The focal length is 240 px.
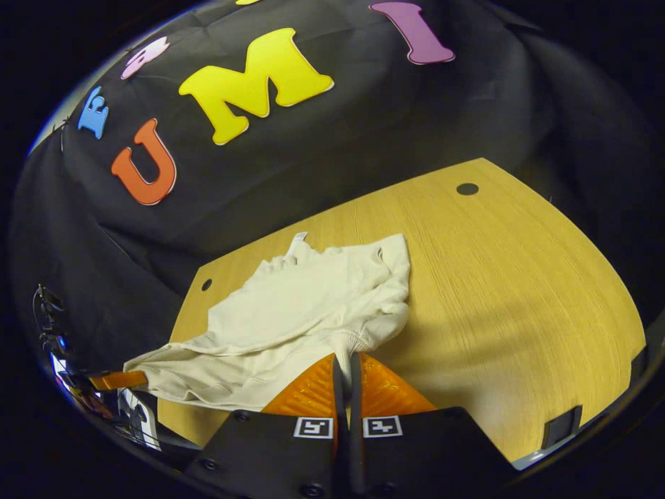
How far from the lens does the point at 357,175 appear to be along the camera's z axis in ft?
1.99

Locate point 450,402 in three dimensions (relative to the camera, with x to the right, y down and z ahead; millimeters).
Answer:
(143, 216, 195)

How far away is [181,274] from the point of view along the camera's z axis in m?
0.85

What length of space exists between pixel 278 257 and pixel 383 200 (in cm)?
32.5

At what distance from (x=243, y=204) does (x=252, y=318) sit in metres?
0.40

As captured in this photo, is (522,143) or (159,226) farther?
(159,226)

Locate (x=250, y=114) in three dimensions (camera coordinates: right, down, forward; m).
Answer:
(-0.218, -0.394, 0.467)

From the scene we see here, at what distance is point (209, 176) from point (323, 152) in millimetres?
352

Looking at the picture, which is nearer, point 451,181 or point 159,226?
point 451,181

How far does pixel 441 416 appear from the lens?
2.19 inches

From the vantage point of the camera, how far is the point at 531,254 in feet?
0.90

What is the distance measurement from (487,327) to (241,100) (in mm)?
743

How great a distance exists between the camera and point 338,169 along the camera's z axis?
0.59 metres

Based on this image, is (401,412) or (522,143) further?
(522,143)

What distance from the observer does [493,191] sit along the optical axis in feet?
1.37

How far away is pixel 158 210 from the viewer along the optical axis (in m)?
0.64

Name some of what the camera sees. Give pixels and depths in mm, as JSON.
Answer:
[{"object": "sweatshirt", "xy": [303, 307], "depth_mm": 423}]

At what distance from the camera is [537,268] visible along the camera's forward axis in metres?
0.25
